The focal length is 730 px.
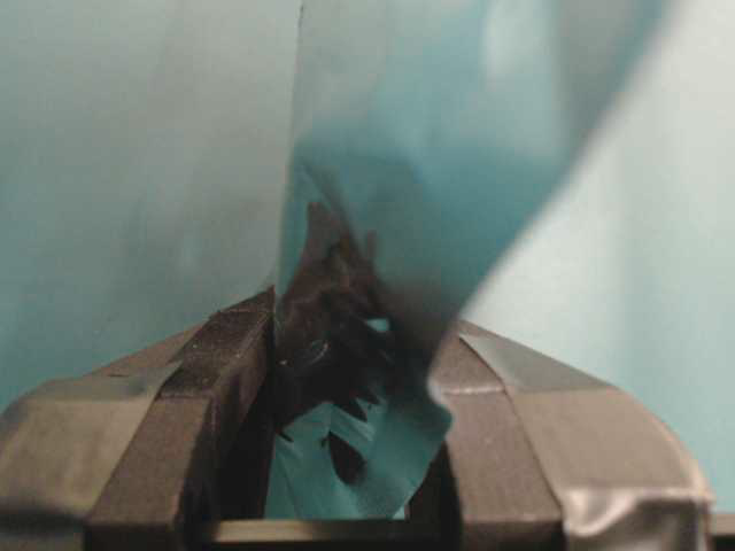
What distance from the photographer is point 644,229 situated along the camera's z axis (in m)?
0.182

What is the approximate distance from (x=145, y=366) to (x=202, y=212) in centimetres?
7.3

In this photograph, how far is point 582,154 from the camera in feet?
0.637

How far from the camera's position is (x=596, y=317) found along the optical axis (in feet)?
0.549

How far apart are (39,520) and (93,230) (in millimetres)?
102

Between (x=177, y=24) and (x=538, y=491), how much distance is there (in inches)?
6.26

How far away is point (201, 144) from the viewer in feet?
0.558

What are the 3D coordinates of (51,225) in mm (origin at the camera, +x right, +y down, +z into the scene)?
(-64, -10, 154)

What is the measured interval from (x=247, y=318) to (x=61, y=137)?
0.250 ft

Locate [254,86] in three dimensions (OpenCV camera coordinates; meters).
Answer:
(-0.025, -0.046, 0.181)

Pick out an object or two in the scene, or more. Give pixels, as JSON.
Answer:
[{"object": "silver zip bag", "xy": [391, 172]}]

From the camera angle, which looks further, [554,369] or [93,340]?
[93,340]

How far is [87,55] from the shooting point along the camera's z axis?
0.177m

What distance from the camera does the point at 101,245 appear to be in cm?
15.4

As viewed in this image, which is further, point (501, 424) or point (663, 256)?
point (663, 256)

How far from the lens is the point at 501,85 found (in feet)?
0.630

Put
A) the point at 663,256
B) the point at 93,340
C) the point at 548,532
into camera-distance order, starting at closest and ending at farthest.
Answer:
the point at 548,532 → the point at 93,340 → the point at 663,256

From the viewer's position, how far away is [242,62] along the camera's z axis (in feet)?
0.603
